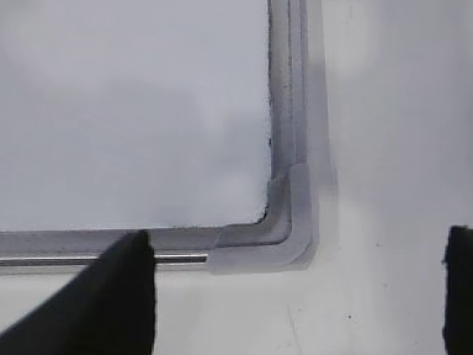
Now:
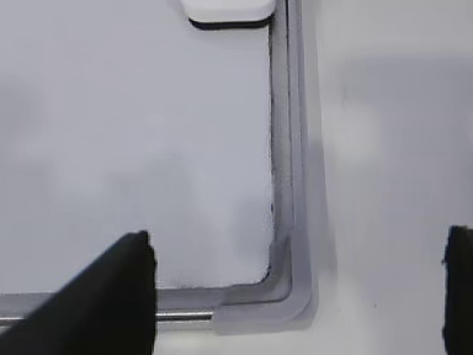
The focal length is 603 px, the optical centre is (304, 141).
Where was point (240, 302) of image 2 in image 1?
[237, 243]
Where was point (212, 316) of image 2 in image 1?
[207, 258]
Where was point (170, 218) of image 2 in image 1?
[161, 152]
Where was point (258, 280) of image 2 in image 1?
[255, 220]
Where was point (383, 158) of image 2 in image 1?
[391, 87]
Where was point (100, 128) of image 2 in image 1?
[81, 51]
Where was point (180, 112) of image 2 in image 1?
[169, 34]
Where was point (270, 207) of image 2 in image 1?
[268, 142]
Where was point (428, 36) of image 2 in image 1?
out of view
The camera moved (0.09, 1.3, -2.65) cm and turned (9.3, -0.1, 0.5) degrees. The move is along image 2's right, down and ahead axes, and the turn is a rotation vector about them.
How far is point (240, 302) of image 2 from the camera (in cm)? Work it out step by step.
Same point in image 1: (237, 243)
Lens distortion: small
Corrected for the turn = (237, 243) rotated by (-9.3, 0.1, -0.5) degrees = (237, 348)
Disparity in y = 348 - 302 = 46 px
Pixels from centre = 348 - 141 = 207 px
Depth = (focal length * move down - pixels from centre * move ahead) / disparity = (603 * 1.3 - 207 * (-2.65)) / 46 = (783.9 - (-548.55)) / 46 = 1332.45 / 46 = 29.0 cm
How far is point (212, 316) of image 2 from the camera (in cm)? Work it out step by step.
Same point in image 1: (207, 258)
Lens distortion: small
Corrected for the turn = (207, 258) rotated by (-9.3, 0.1, -0.5) degrees = (205, 365)
Disparity in y = 365 - 316 = 49 px
Pixels from centre = 365 - 141 = 224 px
Depth = (focal length * move down - pixels from centre * move ahead) / disparity = (603 * 1.3 - 224 * (-2.65)) / 49 = (783.9 - (-593.6)) / 49 = 1377.5 / 49 = 28.1 cm
